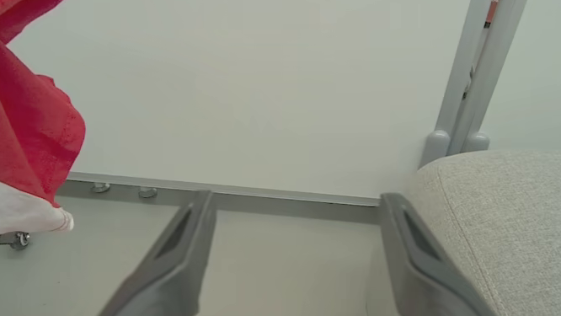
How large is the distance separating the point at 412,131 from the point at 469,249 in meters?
0.397

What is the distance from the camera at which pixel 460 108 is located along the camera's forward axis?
26.88 inches

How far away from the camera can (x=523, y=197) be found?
354mm

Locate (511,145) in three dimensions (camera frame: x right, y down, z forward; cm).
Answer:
(39.5, -2.1, 69.7)

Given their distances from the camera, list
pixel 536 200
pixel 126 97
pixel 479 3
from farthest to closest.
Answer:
pixel 126 97 → pixel 479 3 → pixel 536 200

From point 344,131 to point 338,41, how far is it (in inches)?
5.96

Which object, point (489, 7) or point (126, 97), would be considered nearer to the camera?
point (489, 7)

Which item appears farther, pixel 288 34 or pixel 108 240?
pixel 108 240

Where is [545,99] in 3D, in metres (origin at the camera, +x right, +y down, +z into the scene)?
(0.427, -0.095, 0.657)

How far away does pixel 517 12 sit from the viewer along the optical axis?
60.2cm

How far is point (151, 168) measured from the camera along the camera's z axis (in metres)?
0.775

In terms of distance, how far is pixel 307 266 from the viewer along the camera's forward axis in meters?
0.691

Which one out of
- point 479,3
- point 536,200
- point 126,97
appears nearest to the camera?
point 536,200

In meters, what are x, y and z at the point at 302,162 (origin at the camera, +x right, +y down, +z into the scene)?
(0.041, 0.008, 0.743)

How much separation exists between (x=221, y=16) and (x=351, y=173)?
13.59 inches

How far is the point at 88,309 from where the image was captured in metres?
0.605

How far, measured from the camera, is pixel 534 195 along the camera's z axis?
354 mm

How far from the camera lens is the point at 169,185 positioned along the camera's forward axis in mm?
792

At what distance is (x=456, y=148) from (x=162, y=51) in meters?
0.516

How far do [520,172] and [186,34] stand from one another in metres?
0.503

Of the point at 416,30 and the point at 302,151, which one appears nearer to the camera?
the point at 416,30

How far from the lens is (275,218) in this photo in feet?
2.628

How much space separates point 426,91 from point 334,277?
338mm
